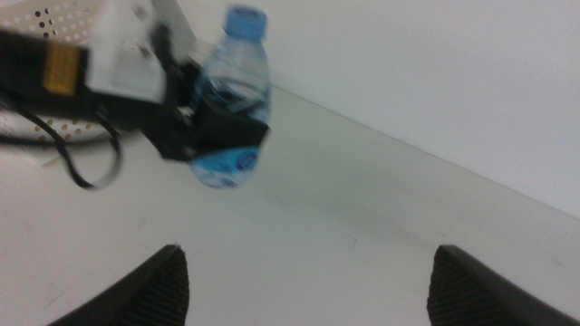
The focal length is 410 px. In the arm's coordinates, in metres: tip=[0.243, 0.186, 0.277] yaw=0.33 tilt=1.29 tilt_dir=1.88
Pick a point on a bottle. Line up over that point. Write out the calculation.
Bottle: pixel (232, 82)
Where the gripper would land: below the image
Gap right in the image ≈ -0.050 m
Gap up in the image ≈ 0.214 m
Image right, in the arm's axes = (cos(yaw), sin(yaw)) = (cos(0.33), sin(0.33)) = (0.946, 0.324)
Image up, in the arm's axes = (-sin(yaw), cos(yaw)) = (-0.324, 0.946)
Move = gap right × image right + gap up × image up = -0.050 × (0.946, 0.324) + 0.214 × (-0.324, 0.946) = (-0.117, 0.186) m
Goal = tip + move = (0.243, 0.186) + (-0.117, 0.186) = (0.126, 0.372) m
Distance to move = √((-0.117)² + 0.186²) = 0.220 m
Lined up to begin with (within 0.02 m)? 0.220 ≥ 0.02, so no
